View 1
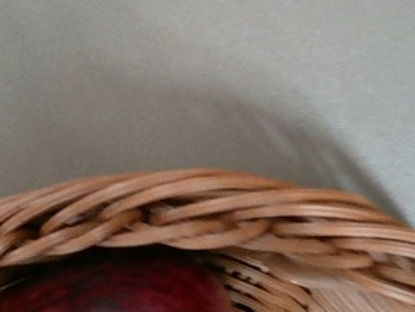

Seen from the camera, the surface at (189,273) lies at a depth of 5.6 inches.
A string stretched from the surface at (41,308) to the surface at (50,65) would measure 3.3 inches.
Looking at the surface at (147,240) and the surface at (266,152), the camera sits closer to the surface at (147,240).
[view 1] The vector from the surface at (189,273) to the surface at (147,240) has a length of 1.0 inches.
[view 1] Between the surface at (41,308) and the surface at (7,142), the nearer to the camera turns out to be the surface at (41,308).
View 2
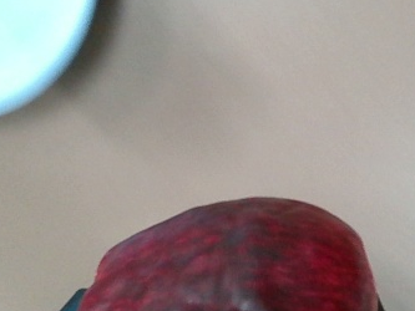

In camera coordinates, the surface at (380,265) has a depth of 12.5 inches.
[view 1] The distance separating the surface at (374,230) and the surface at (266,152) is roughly 2.7 inches.
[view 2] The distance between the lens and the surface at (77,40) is 12.4 inches.
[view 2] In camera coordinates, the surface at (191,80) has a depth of 12.8 inches.
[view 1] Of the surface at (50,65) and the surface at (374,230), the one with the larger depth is the surface at (50,65).
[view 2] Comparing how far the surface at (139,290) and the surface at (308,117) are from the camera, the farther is the surface at (308,117).
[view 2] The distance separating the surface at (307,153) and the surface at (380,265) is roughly 3.6 inches.
